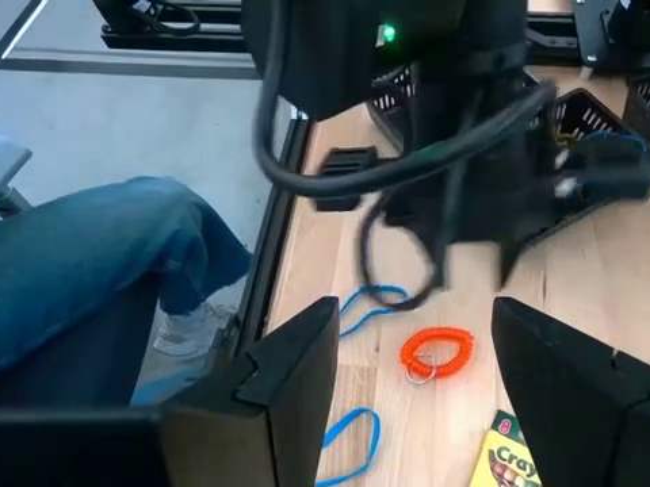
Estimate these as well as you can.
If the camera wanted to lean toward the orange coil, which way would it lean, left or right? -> right
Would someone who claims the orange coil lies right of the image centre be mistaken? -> no
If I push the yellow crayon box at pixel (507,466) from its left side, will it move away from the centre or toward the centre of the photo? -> away from the centre
